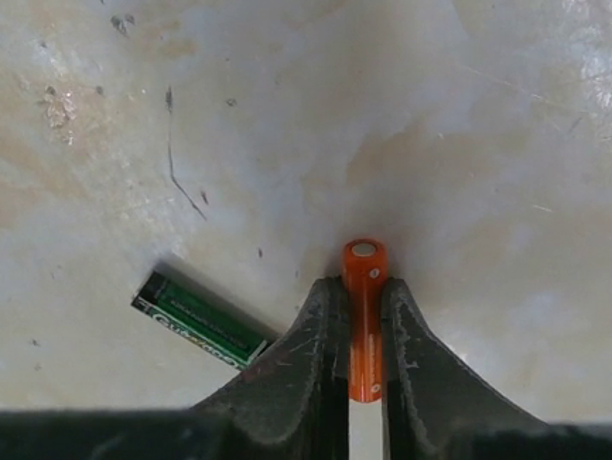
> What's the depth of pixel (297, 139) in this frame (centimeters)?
approximately 13.4cm
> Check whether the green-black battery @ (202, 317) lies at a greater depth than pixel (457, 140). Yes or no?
yes
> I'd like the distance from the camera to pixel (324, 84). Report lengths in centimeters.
approximately 12.7cm
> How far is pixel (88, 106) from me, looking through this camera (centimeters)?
approximately 13.8cm
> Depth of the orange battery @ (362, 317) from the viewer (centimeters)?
approximately 14.3cm
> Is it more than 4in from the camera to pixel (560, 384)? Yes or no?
yes
